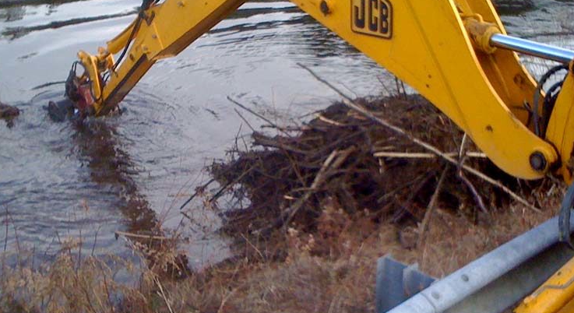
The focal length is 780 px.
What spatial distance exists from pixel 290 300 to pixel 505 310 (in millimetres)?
1357

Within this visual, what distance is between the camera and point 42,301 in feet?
16.1

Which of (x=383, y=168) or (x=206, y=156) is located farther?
(x=206, y=156)

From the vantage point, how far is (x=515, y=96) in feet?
14.1

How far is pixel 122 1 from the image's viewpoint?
14914 mm

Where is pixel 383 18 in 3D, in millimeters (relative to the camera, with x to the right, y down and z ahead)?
(548, -786, 4460)

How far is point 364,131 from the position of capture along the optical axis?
673cm

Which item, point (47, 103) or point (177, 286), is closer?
point (177, 286)

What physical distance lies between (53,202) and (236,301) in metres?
3.11

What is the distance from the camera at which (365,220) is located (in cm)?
611

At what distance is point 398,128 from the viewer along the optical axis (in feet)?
21.3

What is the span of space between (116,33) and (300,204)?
744cm

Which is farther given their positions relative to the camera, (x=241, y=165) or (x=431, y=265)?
(x=241, y=165)

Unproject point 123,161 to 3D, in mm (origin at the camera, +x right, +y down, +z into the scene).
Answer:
(-1746, 54, 8274)

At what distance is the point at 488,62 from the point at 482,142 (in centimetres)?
47

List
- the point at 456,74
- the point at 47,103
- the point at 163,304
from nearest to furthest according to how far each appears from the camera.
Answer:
the point at 456,74 < the point at 163,304 < the point at 47,103

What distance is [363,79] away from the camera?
10.4m

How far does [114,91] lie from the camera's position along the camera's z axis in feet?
25.7

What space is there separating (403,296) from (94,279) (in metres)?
2.14

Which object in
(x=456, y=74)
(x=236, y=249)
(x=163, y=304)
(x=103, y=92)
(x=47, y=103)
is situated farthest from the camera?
(x=47, y=103)

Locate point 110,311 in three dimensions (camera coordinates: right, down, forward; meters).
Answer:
(-1.08, 0.94, 4.73)

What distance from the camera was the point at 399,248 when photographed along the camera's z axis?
5.46 meters

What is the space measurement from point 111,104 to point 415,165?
3.40 meters
